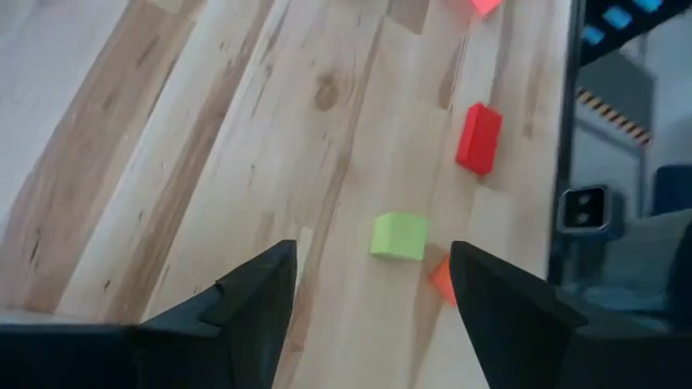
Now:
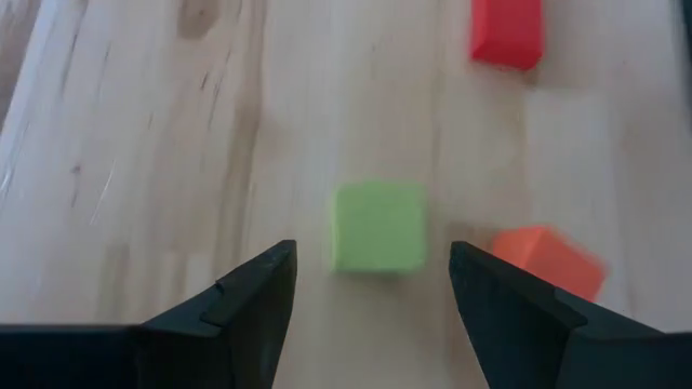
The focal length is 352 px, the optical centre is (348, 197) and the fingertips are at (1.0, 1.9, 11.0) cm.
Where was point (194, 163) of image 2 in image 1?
[312, 179]
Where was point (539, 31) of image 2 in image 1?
[492, 160]
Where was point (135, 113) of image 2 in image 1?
[286, 144]
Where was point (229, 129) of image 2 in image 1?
[333, 165]
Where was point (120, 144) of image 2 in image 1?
[277, 158]
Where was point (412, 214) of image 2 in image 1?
[419, 234]
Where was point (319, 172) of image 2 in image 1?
[374, 200]
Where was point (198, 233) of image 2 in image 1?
[309, 217]
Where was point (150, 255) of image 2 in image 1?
[284, 222]
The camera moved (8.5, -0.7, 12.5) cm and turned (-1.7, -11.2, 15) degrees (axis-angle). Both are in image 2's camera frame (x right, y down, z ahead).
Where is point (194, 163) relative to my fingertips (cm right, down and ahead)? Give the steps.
In image 1: (312, 179)
Lens distortion: small
With the camera's turn undone = (312, 179) rotated by (1.7, 11.2, -15) degrees = (375, 170)
Shift in x = 375 - 194 = 181 px
Pixels from centre = 375 - 348 = 27 px
Depth = (focal length × move right - pixels from centre × move ahead) / shift = (352 × 8.5 - 27 × 12.5) / 181 = (2992 - 337.5) / 181 = 2654.5 / 181 = 14.7 cm
Right of the camera = (x - centre x) × depth / focal length = (194 - 348) × 14.7 / 352 = -6.4 cm
Down from the camera = (y - centre y) × depth / focal length = (163 - 197) × 14.7 / 352 = -1.4 cm
Offset = (right, down, depth) - fingertips = (-6.4, -1.4, 14.7) - (1.0, 1.9, 11.0) = (-7.4, -3.3, 3.7) cm
Between the fingers? no
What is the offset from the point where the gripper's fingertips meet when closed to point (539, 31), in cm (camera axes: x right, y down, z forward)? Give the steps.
In image 1: (492, 160)
Lens distortion: small
With the camera's turn undone = (492, 160) rotated by (1.7, 11.2, -15) degrees = (562, 95)
Shift in y = 95 - 31 = 64 px
Pixels from centre = 95 - 197 = -102 px
Depth = (focal length × move down - pixels from centre × move ahead) / shift = (352 × (-0.7) - (-102) × 12.5) / 64 = (-246.4 - (-1275)) / 64 = 1028.6 / 64 = 16.1 cm
Right of the camera ≈ 8.9 cm
Down from the camera ≈ -7.7 cm
Offset = (right, down, depth) - fingertips = (8.9, -7.7, 16.1) - (1.0, 1.9, 11.0) = (7.9, -9.6, 5.1) cm
Between the fingers? no
